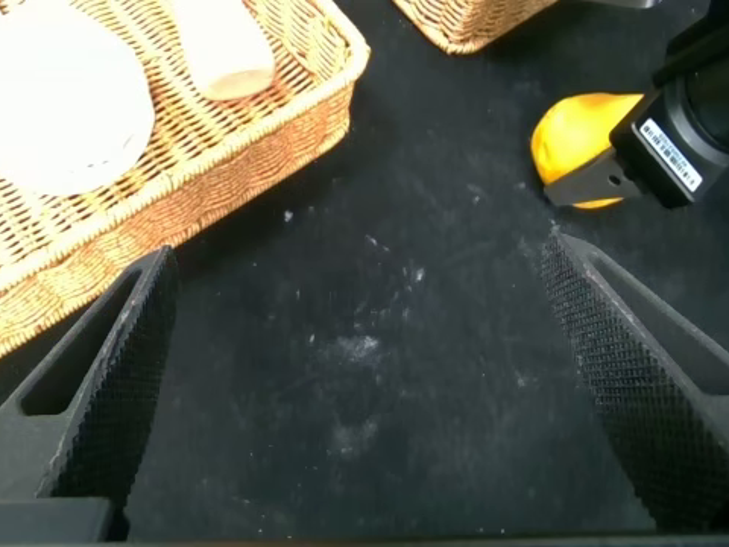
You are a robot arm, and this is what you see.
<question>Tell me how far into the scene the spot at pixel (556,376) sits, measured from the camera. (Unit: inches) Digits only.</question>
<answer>12.1</answer>
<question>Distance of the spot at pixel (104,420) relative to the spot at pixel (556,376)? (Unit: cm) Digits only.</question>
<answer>28.2</answer>
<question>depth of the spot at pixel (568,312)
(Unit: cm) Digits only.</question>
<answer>11.2</answer>
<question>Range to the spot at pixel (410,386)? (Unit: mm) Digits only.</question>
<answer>289</answer>
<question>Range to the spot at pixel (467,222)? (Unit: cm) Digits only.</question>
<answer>33.2</answer>
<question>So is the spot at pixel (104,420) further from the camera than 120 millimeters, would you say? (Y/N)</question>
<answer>N</answer>
